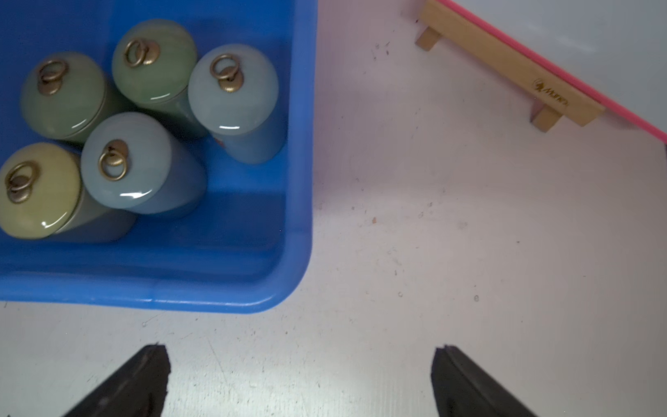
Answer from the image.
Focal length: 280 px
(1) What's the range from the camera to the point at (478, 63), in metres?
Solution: The depth is 0.351 m.
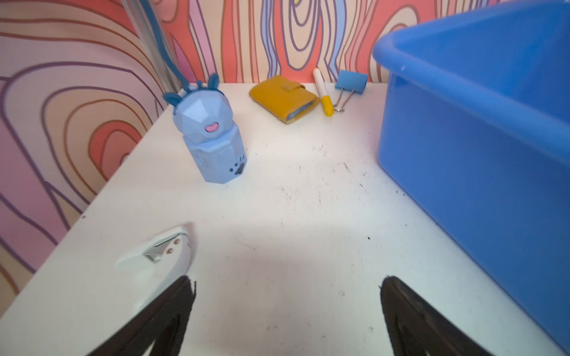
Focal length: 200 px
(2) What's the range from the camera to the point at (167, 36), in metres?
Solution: The depth is 0.386 m.
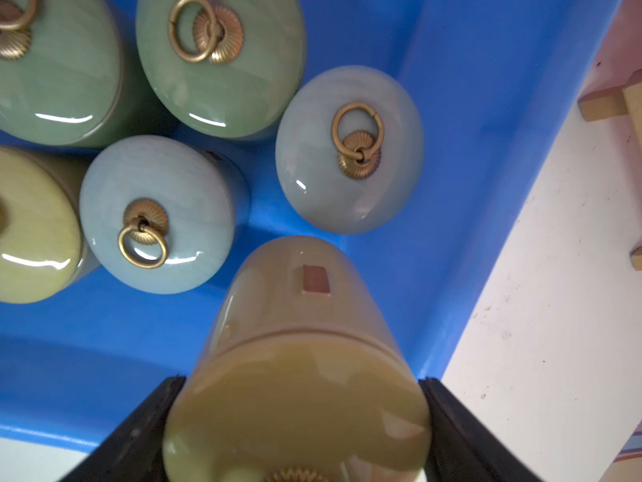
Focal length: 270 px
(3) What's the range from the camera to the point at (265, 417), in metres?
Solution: The depth is 0.066 m.
